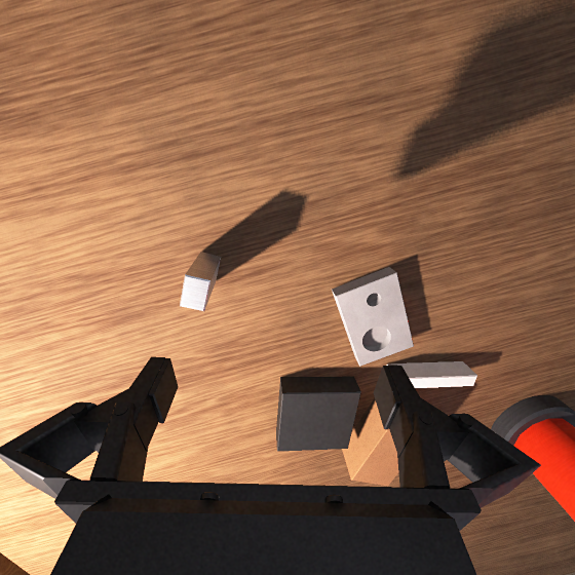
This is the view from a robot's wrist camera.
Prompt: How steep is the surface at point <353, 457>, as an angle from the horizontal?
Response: about 90 deg

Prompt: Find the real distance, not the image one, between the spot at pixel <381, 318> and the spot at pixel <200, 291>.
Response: about 0.148 metres

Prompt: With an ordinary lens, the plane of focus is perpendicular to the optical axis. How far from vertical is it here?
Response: about 66 deg

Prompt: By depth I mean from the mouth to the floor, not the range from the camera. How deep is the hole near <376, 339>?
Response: about 0.007 metres

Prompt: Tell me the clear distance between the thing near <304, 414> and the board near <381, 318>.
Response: about 0.023 metres

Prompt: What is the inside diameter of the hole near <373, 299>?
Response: about 0.012 metres

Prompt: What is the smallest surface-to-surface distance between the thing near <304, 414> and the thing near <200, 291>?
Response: about 0.112 metres

